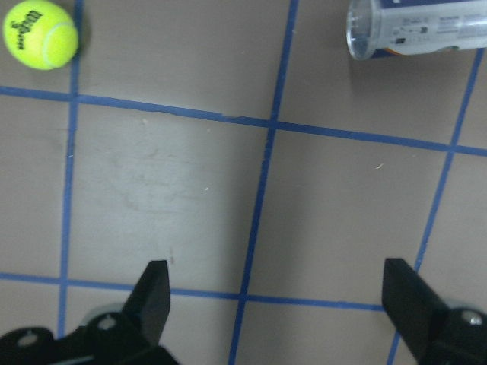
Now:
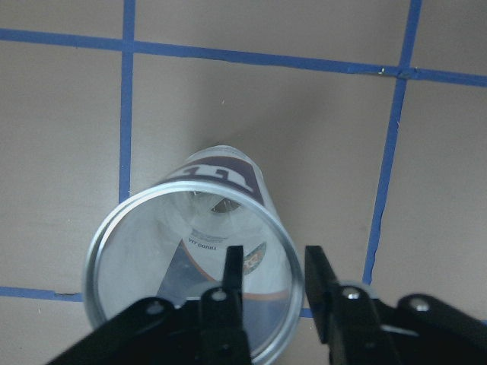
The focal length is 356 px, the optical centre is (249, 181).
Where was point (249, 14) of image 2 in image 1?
out of view
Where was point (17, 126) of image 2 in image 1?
out of view
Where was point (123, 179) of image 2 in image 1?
[287, 22]
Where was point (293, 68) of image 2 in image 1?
out of view
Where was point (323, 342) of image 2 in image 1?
on the gripper
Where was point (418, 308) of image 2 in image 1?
on the gripper
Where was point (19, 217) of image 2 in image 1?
[201, 49]
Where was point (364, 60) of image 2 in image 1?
out of view
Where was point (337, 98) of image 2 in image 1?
out of view
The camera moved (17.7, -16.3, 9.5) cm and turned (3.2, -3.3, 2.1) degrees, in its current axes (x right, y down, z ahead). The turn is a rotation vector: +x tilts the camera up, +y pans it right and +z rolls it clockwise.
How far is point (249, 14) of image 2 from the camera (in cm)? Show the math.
In image 1: out of view, so can't triangulate
Estimated depth ~ 30.2 cm
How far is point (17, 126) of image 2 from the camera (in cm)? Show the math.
In image 1: out of view, so can't triangulate
Estimated depth ~ 31.4 cm
